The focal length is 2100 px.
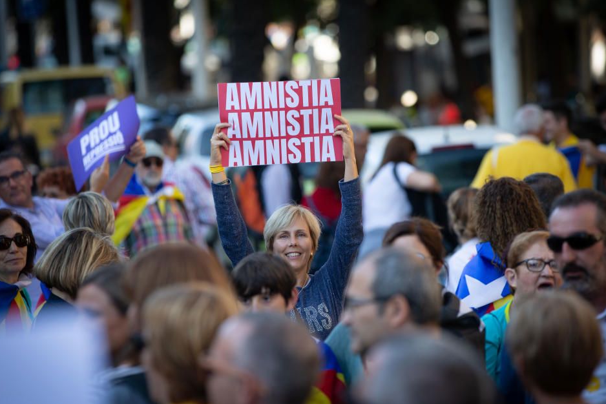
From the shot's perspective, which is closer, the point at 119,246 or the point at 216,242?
the point at 119,246

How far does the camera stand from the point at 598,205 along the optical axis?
8.76 meters

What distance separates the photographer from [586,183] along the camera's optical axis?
1842cm

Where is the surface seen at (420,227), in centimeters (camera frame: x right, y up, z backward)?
(66, -14, -1184)

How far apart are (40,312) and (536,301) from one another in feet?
13.1

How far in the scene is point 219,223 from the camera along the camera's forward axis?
11.3 meters

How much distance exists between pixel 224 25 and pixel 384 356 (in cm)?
5837

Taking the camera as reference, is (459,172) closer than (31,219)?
No

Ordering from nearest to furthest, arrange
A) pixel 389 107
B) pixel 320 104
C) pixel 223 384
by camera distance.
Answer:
pixel 223 384 → pixel 320 104 → pixel 389 107

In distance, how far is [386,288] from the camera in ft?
23.5

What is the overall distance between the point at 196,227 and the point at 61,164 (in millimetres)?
13421

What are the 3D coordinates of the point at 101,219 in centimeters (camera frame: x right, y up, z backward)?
(-120, -10, -1259)

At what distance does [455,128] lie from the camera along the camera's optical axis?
2178 centimetres

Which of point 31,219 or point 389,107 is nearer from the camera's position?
point 31,219

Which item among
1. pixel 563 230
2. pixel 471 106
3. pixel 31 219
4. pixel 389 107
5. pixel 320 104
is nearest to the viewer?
pixel 563 230

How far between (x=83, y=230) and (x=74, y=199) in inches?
88.3

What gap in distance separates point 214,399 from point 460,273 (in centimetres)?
666

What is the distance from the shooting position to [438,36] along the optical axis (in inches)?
3140

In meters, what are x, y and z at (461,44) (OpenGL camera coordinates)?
(3.98, 3.97, -52.82)

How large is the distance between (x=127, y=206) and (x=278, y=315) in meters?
10.3

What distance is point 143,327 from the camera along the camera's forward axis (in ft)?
21.3

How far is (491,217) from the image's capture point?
11.6m

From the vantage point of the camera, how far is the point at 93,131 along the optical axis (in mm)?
15172
